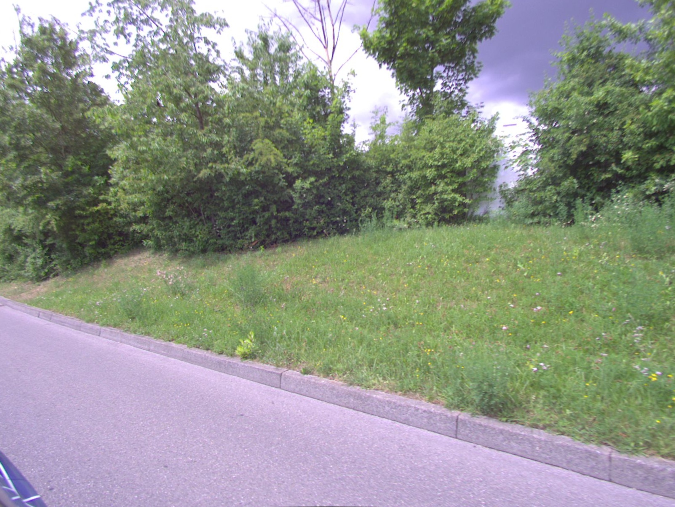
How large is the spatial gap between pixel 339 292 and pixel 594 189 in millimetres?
5844

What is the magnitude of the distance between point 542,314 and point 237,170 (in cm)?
685

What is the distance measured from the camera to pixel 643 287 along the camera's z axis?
4.49 m

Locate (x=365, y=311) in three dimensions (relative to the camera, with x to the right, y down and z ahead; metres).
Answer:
(0.40, 0.80, 6.06)

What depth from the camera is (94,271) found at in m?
13.8

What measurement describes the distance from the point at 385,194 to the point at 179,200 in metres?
5.56

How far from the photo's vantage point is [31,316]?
1070 centimetres

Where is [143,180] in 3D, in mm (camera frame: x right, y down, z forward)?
(-5377, -1971, 11569)

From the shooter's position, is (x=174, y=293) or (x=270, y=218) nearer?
(x=174, y=293)

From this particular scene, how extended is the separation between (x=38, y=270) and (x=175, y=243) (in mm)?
6778

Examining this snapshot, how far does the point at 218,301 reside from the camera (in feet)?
25.8

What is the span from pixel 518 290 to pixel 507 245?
191cm

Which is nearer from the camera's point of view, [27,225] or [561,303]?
[561,303]

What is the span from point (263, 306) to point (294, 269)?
1618 millimetres

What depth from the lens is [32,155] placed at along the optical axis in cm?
1374

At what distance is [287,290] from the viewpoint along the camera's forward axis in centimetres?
744

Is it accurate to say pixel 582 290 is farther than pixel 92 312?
No

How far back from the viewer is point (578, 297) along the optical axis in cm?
506

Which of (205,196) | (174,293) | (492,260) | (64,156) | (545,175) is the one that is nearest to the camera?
(492,260)

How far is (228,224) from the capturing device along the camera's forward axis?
10856 millimetres

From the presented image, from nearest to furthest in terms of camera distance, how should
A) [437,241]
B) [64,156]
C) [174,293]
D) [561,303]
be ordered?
[561,303] → [437,241] → [174,293] → [64,156]

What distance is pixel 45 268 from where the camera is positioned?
49.8 feet

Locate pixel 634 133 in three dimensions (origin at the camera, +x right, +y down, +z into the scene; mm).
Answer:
(5151, -2021, 7382)
